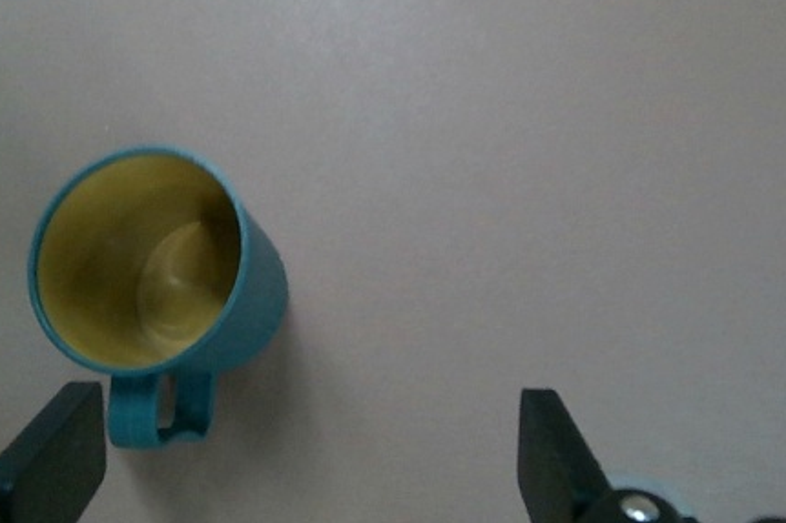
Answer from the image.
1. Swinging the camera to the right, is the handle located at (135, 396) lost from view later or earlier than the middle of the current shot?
earlier
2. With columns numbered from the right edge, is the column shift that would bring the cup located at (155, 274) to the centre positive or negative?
negative
